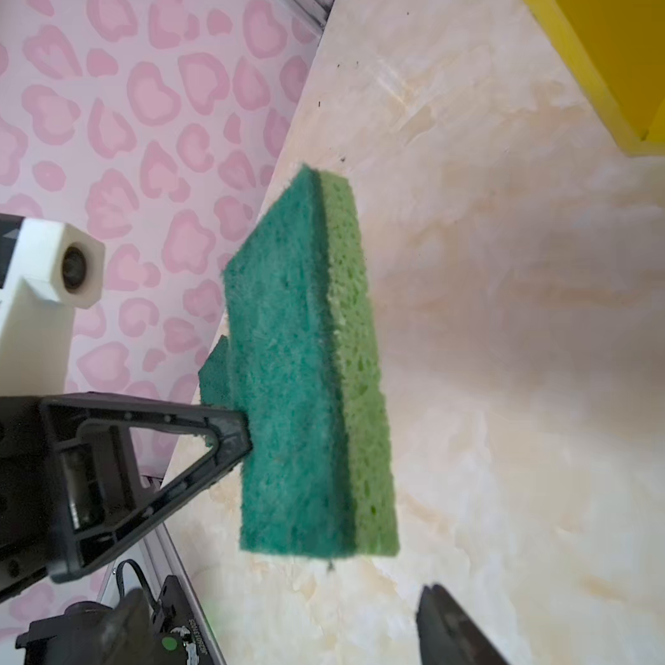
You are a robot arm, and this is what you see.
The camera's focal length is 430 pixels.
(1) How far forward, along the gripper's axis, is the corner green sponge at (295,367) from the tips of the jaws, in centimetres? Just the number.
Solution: 6.2
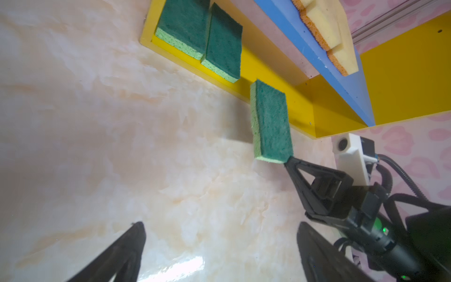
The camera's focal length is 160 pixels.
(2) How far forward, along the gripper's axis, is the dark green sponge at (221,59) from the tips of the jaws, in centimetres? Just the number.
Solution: 23.0
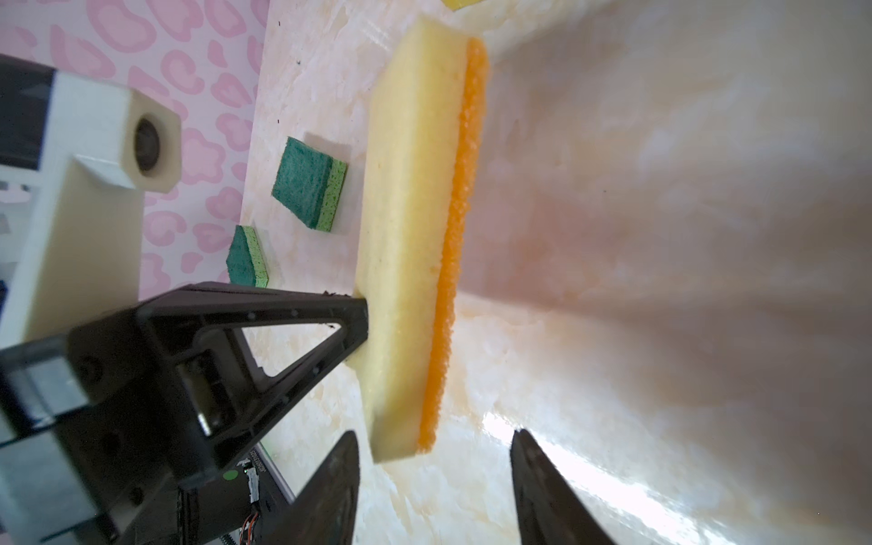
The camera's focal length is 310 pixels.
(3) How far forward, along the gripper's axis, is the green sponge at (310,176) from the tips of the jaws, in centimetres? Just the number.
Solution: 25.9
